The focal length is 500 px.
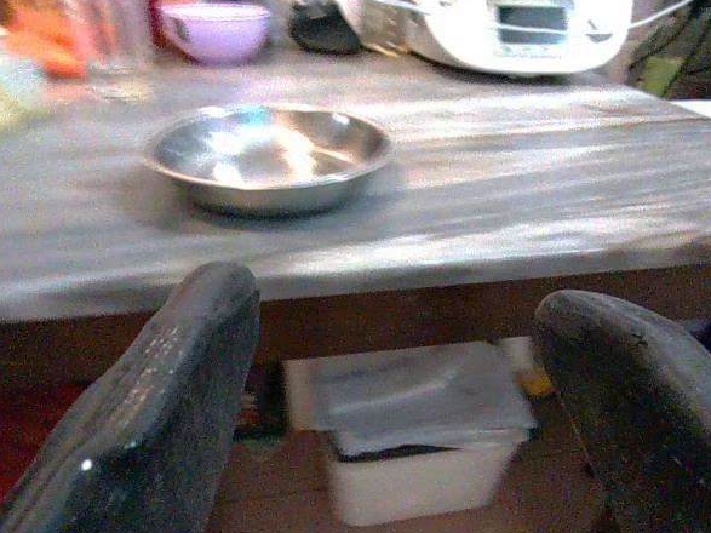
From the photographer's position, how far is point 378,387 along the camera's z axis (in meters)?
0.80

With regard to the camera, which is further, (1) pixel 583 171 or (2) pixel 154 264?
(1) pixel 583 171

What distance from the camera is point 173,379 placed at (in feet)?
0.21

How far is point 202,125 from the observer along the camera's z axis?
0.36 metres

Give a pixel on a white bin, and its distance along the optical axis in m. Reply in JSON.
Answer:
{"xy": [408, 431], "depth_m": 0.748}

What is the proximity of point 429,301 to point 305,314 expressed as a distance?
71 millimetres

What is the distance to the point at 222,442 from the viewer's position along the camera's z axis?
83 mm

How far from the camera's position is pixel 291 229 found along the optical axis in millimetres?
293

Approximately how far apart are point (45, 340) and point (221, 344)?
231 mm

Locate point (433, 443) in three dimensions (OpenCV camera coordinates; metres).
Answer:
(0.120, 0.274, 0.756)

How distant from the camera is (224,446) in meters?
0.08

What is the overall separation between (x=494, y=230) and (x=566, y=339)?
213 mm

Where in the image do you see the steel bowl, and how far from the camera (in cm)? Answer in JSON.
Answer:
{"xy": [268, 158], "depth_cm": 36.2}

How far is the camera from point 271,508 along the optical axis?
0.91 metres

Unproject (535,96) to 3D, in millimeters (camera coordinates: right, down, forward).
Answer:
(216, -204, 580)

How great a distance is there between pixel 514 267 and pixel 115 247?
0.22 m

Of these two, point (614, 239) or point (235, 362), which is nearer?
point (235, 362)

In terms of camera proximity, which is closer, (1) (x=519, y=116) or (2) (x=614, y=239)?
(2) (x=614, y=239)

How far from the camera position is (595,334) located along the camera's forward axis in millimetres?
83
